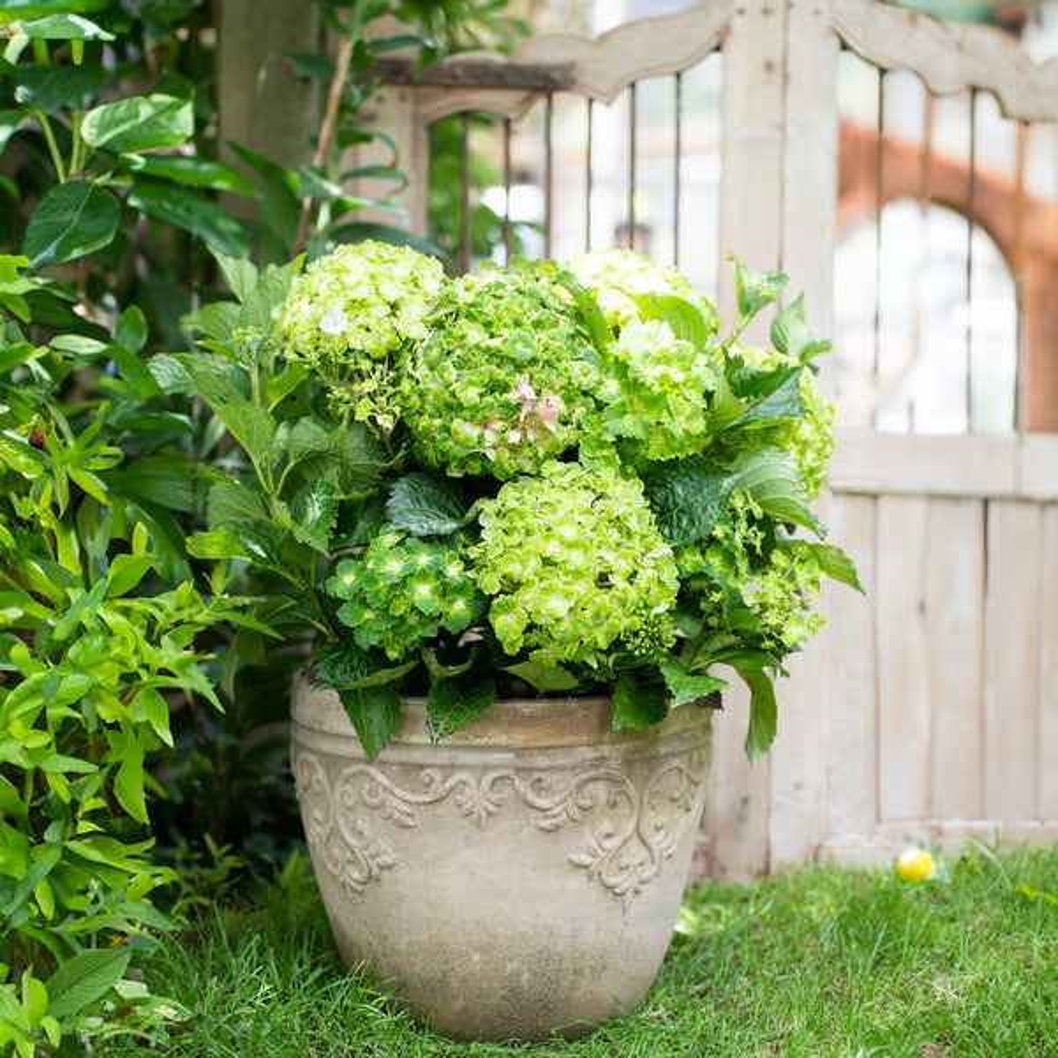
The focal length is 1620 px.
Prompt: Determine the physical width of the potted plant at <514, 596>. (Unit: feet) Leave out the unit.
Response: 2.0

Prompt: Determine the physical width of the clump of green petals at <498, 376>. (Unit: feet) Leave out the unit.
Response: 0.7

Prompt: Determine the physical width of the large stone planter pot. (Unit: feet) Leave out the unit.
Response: 1.2

